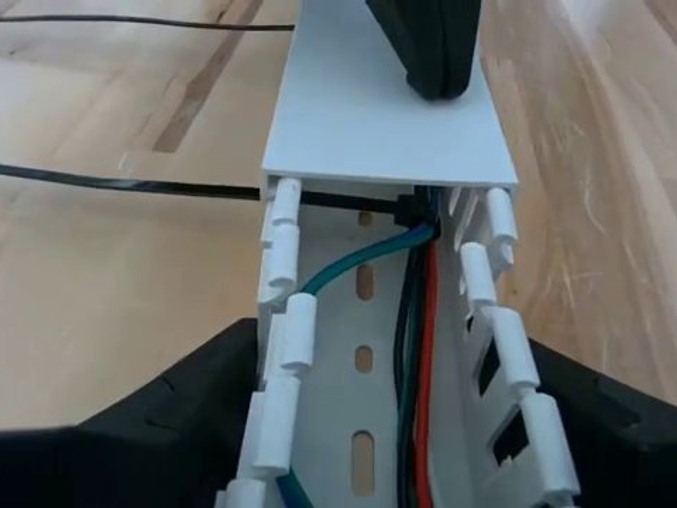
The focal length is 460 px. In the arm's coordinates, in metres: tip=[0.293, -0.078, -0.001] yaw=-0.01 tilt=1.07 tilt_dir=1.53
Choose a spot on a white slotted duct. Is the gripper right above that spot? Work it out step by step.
White slotted duct: pixel (294, 332)
Where the gripper would land: (363, 355)
Offset right in the picture ≈ -0.017 m
Offset up in the picture ≈ -0.017 m (as if seen from straight overhead; perspective puts the point's pixel above the landing spot)
Picture right, in the arm's axes = (cos(yaw), sin(yaw)) = (cos(-0.01), sin(-0.01)) = (1.000, -0.010)
Picture up, in the arm's axes = (-sin(yaw), cos(yaw)) = (0.010, 1.000)
Move = offset right × picture right + offset up × picture up = -0.017 × (1.000, -0.010) + (-0.017) × (0.010, 1.000) = (-0.017, -0.017) m
New position = tip + move = (0.293, -0.078) + (-0.017, -0.017) = (0.276, -0.095) m
Distance to move = √((-0.017)² + (-0.017)²) = 0.024 m
Lined up (within 0.02 m)? 0.024 ≥ 0.02, so no
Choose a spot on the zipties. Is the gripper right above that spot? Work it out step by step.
Zipties: pixel (82, 178)
Where the gripper would land: (363, 355)
Offset right in the picture ≈ -0.094 m
Offset up in the picture ≈ 0.067 m
Picture right, in the arm's axes = (cos(yaw), sin(yaw)) = (cos(-0.01), sin(-0.01)) = (1.000, -0.010)
Picture up, in the arm's axes = (-sin(yaw), cos(yaw)) = (0.010, 1.000)
Move = offset right × picture right + offset up × picture up = -0.094 × (1.000, -0.010) + 0.067 × (0.010, 1.000) = (-0.093, 0.068) m
New position = tip + move = (0.293, -0.078) + (-0.093, 0.068) = (0.200, -0.010) m
Distance to move = √((-0.093)² + 0.068²) = 0.115 m
Lined up (within 0.02 m)? 0.115 ≥ 0.02, so no
